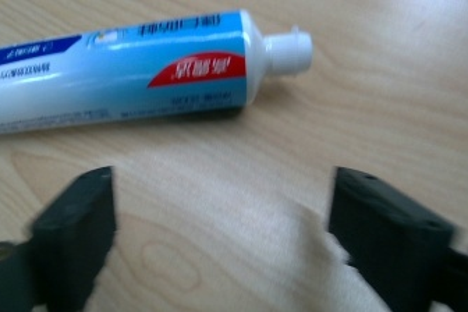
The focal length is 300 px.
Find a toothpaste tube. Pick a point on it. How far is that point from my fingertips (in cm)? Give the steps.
Where the fingertips would meet: at (219, 184), depth ~ 11.2 cm
Toothpaste tube: at (187, 64), depth ~ 11.3 cm
Forward = object depth - fingertip depth = 11.3 - 11.2 = 0.1 cm
Right of the fingertips ~ -1.2 cm
Down from the fingertips ~ -4.5 cm
Total distance = sqrt(forward**2 + right**2 + down**2) = sqrt(0.1**2 + (-1.2)**2 + (-4.5)**2) = 4.7 cm
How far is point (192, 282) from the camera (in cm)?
11.1
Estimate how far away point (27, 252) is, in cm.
6.3
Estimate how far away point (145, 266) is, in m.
0.114
